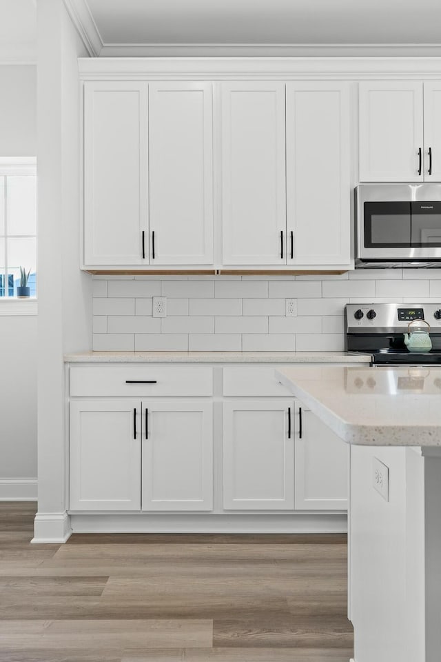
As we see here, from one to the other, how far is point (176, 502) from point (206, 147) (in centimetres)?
195

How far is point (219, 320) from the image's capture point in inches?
134

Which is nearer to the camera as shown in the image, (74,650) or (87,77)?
(74,650)

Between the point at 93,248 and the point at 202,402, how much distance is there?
3.52 ft

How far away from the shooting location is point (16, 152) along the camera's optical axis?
11.1 ft

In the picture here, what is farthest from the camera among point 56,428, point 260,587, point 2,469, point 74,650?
point 2,469

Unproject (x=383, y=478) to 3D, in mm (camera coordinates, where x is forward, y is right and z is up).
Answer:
(1224, 374, -339)

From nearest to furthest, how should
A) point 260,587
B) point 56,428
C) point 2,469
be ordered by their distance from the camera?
point 260,587 < point 56,428 < point 2,469

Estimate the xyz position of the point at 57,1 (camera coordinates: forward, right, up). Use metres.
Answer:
(2.67, -0.82, 1.65)

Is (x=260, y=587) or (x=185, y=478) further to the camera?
(x=185, y=478)

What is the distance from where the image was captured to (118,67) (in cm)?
299

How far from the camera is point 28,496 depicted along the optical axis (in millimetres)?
3385

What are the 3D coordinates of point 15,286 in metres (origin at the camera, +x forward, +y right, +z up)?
(3.45, -1.33, 0.29)

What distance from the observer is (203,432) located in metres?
2.79

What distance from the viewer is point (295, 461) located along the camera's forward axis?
2.80 meters

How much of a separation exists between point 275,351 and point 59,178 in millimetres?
1625

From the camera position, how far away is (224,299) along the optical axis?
134 inches

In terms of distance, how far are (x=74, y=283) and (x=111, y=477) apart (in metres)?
1.07

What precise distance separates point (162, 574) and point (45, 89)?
238 centimetres

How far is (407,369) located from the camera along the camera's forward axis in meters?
1.58

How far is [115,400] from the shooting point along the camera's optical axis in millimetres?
2791

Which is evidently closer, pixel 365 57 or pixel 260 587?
pixel 260 587

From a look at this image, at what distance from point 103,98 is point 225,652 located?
2761mm
